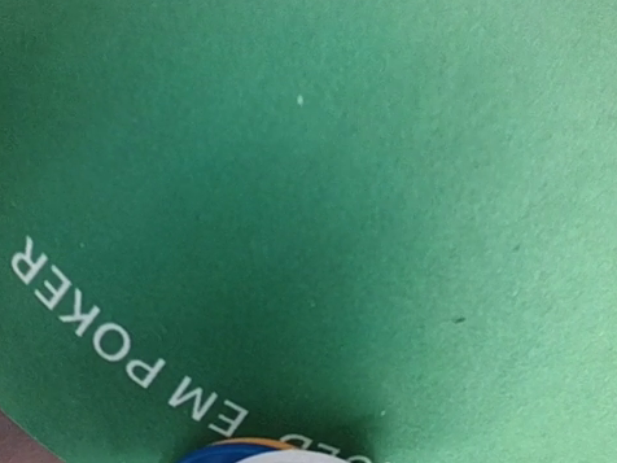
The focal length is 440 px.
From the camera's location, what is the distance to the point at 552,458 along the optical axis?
4.14 inches

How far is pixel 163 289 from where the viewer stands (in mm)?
92

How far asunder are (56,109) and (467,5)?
9.0 cm

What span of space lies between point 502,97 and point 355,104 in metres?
0.032

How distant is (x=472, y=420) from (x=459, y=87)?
0.081m

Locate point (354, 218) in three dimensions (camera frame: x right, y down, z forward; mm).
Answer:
(9, -3, 89)

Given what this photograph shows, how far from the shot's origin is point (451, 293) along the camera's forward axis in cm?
9.3

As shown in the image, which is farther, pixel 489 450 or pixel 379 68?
pixel 489 450

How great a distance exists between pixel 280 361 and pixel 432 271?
3.9 centimetres

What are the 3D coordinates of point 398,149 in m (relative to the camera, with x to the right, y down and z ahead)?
(0.018, -0.017, 0.086)

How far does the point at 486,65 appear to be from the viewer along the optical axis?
8.3 cm

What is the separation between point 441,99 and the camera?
0.084 m

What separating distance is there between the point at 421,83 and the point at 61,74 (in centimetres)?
7.6

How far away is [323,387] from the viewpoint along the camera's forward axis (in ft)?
0.320

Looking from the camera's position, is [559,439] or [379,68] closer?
[379,68]

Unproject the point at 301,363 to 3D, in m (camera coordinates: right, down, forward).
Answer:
(-0.002, 0.030, 0.096)

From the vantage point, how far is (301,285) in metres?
0.092

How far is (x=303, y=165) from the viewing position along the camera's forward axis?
87mm

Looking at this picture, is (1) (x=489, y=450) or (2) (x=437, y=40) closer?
(2) (x=437, y=40)

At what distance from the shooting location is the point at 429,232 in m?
0.090
